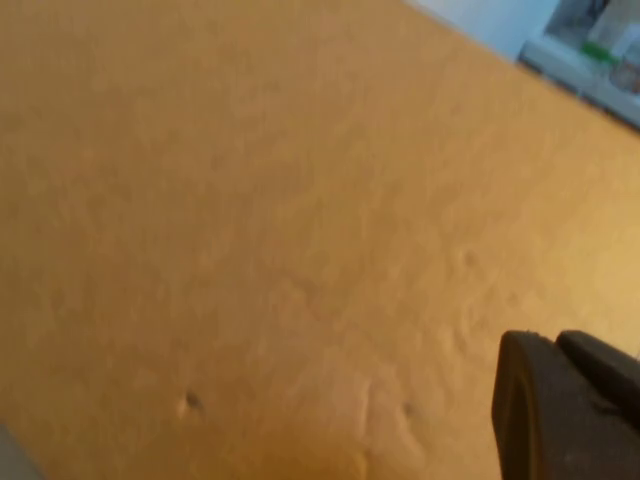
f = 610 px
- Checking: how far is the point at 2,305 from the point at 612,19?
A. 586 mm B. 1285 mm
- B. 1285 mm
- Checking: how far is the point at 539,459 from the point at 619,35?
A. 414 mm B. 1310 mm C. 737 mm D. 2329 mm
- B. 1310 mm
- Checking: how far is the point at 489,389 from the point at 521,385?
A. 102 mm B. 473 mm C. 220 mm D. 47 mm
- A. 102 mm
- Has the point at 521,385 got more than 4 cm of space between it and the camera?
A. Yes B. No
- A. Yes
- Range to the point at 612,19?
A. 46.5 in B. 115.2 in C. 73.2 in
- A. 46.5 in
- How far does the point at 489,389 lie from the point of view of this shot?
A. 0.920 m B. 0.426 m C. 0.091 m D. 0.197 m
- D. 0.197 m
